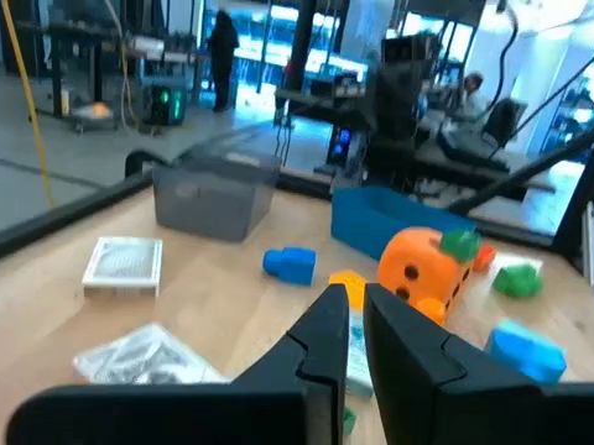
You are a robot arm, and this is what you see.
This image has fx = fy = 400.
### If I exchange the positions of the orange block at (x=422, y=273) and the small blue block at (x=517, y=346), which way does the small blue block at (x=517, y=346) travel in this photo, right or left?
left

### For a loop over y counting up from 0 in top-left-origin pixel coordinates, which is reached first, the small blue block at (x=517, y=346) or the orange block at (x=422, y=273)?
the orange block

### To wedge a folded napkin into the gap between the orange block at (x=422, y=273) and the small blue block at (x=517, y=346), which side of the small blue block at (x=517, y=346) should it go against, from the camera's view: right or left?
left

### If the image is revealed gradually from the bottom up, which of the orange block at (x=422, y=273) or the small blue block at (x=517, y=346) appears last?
the orange block

